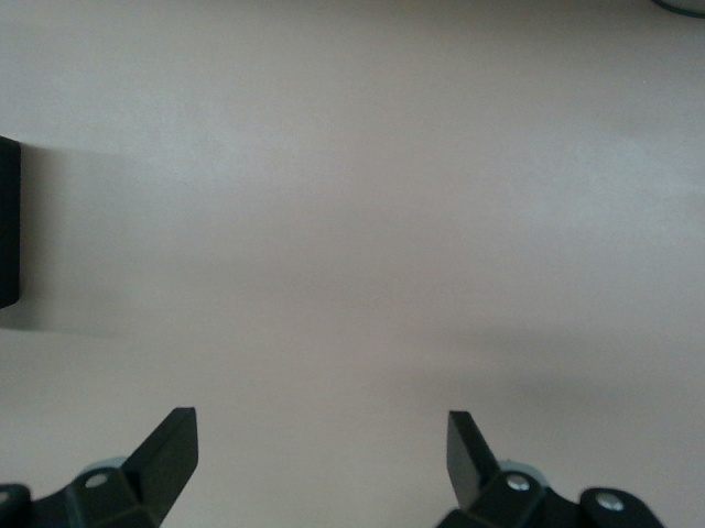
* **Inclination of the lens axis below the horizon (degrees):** 84
